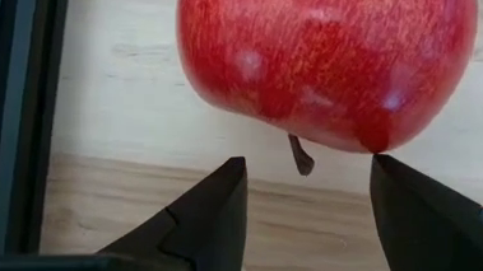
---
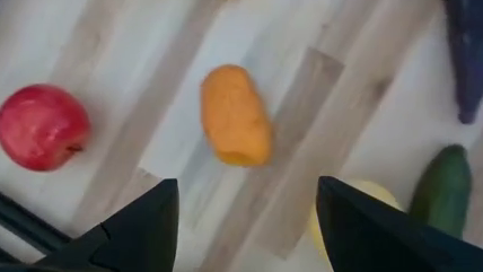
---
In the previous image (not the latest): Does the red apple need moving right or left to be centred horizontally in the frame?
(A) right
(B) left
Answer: (B)
